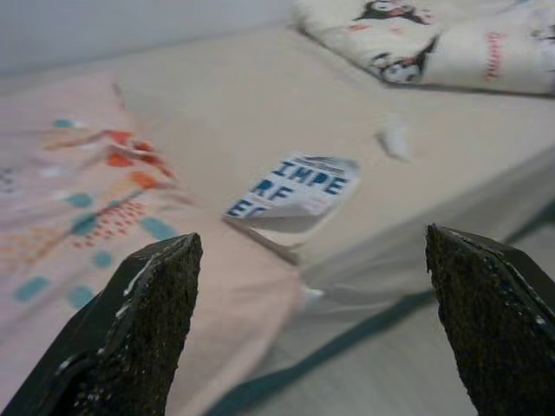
Input: Seen from the camera, which is farther off, the spot at pixel <342, 214> or the spot at pixel <474, 44>? Reply in plain English.
Output: Probably the spot at pixel <474, 44>.
Input: Tell me the distance from the viewpoint to the spot at pixel <444, 55>. Reply in plain English.
Output: It's roughly 74.9cm from the lens.
Input: How far does the spot at pixel <34, 245> lie from the point of view of this shot? Reply in plain English.
Output: 30.4cm, roughly.
